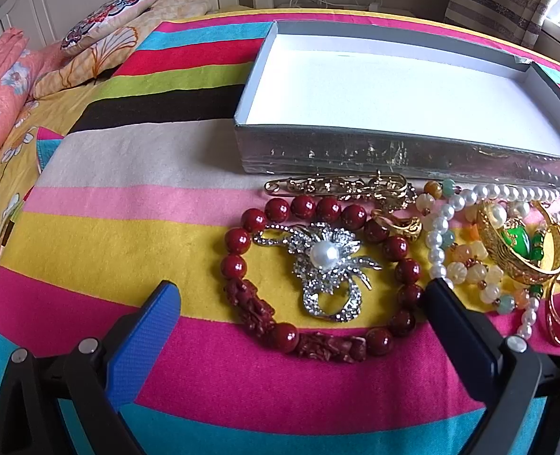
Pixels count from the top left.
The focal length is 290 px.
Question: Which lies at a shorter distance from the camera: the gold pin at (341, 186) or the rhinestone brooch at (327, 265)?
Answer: Going with the rhinestone brooch.

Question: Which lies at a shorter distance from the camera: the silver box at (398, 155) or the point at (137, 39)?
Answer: Going with the silver box at (398, 155).

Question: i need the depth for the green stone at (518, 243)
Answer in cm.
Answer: Approximately 11.4 centimetres.

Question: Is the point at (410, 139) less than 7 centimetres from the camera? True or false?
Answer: False

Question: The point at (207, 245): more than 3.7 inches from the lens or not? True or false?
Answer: True

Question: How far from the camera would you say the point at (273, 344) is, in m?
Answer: Approximately 0.104 metres.

